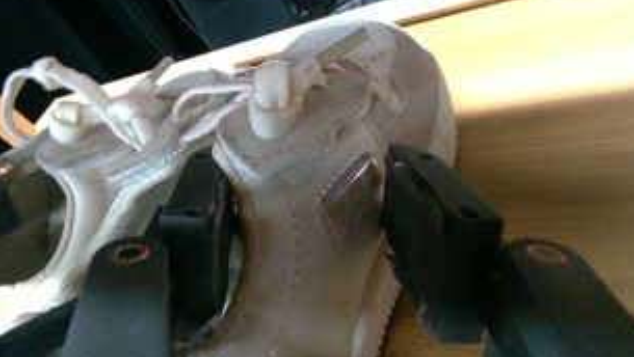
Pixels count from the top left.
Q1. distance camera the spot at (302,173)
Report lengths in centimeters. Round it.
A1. 9 centimeters

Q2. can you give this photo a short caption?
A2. robot gripper closing around a pale sneaker

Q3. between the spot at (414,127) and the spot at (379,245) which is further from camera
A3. the spot at (414,127)

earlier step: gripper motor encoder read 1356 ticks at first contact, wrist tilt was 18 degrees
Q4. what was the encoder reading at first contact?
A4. the encoder read 1356 ticks at first contact.

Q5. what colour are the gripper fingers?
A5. black

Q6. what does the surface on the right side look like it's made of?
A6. light wood

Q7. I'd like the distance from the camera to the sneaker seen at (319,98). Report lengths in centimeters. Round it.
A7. 11 centimeters

